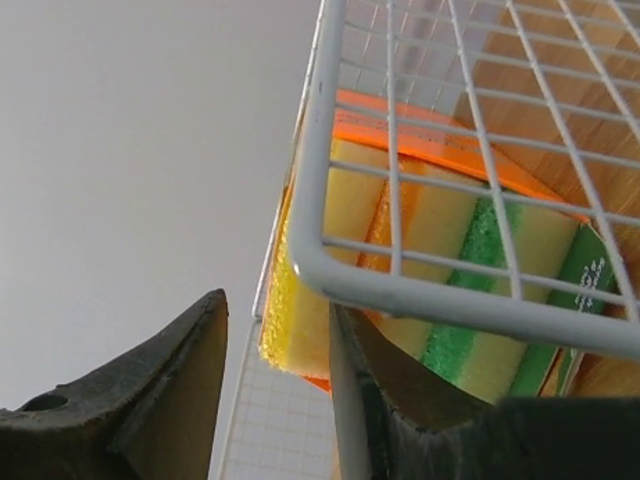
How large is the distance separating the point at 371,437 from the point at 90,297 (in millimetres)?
409

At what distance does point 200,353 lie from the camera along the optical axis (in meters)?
0.11

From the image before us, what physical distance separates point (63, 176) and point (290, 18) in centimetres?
19.4

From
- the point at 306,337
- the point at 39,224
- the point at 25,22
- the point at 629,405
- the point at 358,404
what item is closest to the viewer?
the point at 629,405

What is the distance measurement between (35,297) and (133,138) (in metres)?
0.18

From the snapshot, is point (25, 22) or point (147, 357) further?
point (25, 22)

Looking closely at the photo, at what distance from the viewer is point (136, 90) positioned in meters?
0.34

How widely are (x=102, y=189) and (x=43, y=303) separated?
5.25 inches

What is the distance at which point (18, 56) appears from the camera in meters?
0.32

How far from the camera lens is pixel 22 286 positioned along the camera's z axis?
0.43 metres

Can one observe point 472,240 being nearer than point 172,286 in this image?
Yes

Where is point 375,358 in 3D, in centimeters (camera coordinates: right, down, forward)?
(1.0, 2.1, 9.7)

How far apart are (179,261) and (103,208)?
6.6 cm

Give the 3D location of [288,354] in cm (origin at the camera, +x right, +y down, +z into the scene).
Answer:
(-0.9, 3.1, 14.8)

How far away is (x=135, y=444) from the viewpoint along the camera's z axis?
0.07 metres

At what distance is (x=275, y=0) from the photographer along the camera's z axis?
0.30 m

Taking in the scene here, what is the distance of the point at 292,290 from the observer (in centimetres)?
14.4

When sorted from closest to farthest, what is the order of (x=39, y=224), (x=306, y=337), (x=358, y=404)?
(x=358, y=404) < (x=306, y=337) < (x=39, y=224)

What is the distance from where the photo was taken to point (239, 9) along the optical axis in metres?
0.30

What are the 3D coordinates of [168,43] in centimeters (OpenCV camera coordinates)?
(-9.0, -11.6, 31.7)

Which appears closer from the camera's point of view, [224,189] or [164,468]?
[164,468]

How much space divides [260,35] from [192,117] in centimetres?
6.9

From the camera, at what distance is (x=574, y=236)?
143mm
